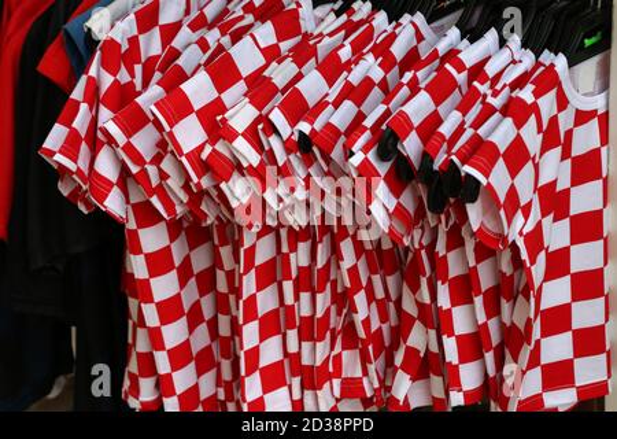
* **camera depth of the red and white checkered t-shirt at <455, 257>:** 1.87 meters
* **the spot at pixel <18, 327> observed depth:** 2.37 meters
* **the spot at pixel <6, 125> depth:** 2.08 meters
* **camera range to the spot at pixel <154, 287>:** 1.98 meters
* **distance from camera to the spot at pixel <603, 82>:** 1.84 meters
* **the spot at pixel <603, 82> → the red and white checkered t-shirt at <455, 257> length:** 0.39 meters
